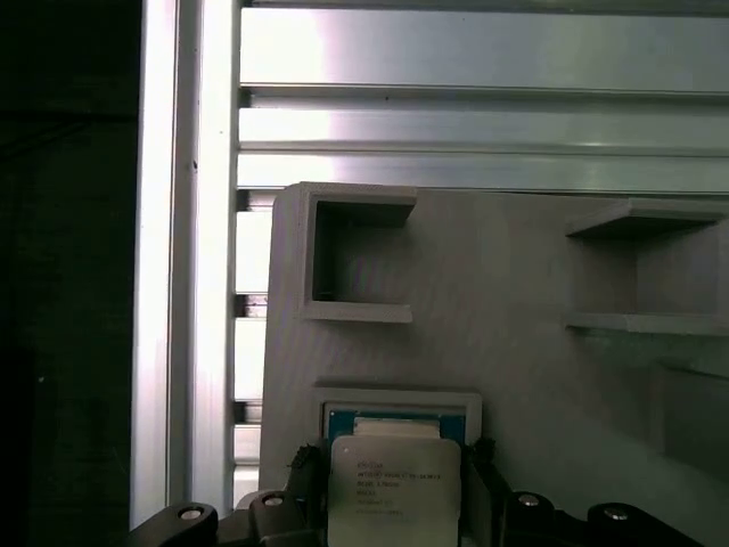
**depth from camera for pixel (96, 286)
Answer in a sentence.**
I'd estimate 99.0 cm.

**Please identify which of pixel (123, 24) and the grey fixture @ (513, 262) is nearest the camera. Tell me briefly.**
Looks like the grey fixture @ (513, 262).

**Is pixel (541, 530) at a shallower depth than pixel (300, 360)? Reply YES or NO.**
YES

